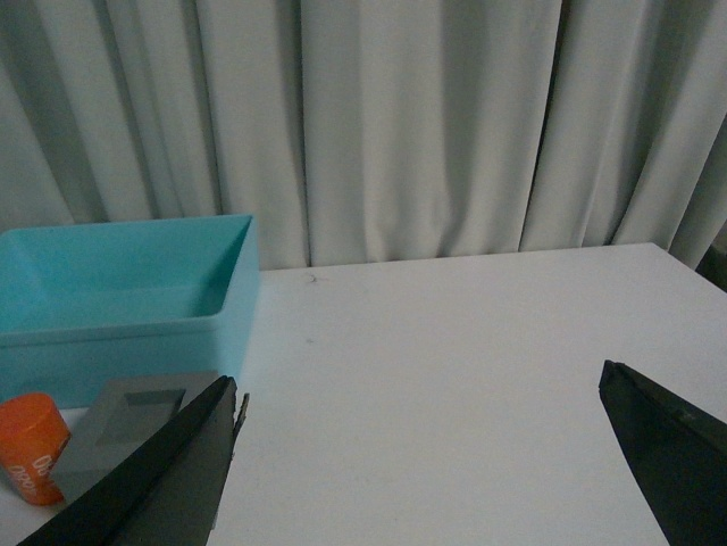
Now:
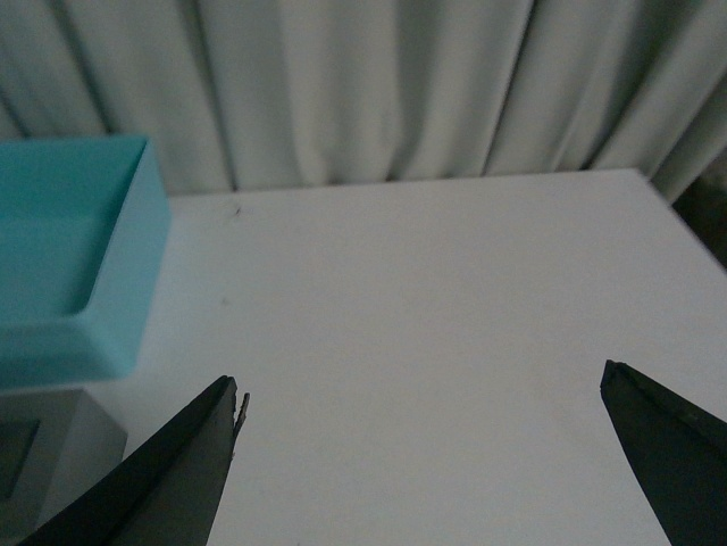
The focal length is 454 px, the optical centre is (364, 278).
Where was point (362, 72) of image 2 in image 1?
[418, 165]
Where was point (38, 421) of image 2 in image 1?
[184, 390]
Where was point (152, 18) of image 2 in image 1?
[269, 128]
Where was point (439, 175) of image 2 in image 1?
[481, 252]
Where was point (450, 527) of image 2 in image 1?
[534, 508]
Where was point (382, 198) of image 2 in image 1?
[434, 270]
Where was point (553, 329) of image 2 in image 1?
[603, 359]
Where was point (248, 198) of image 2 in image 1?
[322, 270]
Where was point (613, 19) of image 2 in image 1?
[609, 118]
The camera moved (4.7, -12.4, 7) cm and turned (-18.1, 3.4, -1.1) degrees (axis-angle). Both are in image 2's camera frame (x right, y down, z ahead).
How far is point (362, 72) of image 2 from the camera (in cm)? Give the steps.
Match in image 1: (418, 165)
Lens distortion: small
With the camera's turn undone = (418, 165) rotated by (18.1, -3.4, 1.1) degrees = (400, -4)
Parallax in y = -4 - 72 = -76 px
Pixels from centre = -4 - 278 = -282 px
Depth = (focal length · move down - pixels from centre · move ahead) / parallax = (454 · (-12.4) - (-282) · 7) / (-76) = (-5629.6 - (-1974)) / (-76) = -3655.6 / (-76) = 48.1 cm
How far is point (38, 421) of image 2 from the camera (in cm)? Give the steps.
Match in image 1: (184, 390)
Lens distortion: small
With the camera's turn undone = (184, 390) rotated by (18.1, -3.4, 1.1) degrees = (156, 242)
Parallax in y = 242 - 421 = -179 px
Pixels from centre = 242 - 278 = -36 px
Depth = (focal length · move down - pixels from centre · move ahead) / parallax = (454 · (-12.4) - (-36) · 7) / (-179) = (-5629.6 - (-252)) / (-179) = -5377.6 / (-179) = 30.0 cm
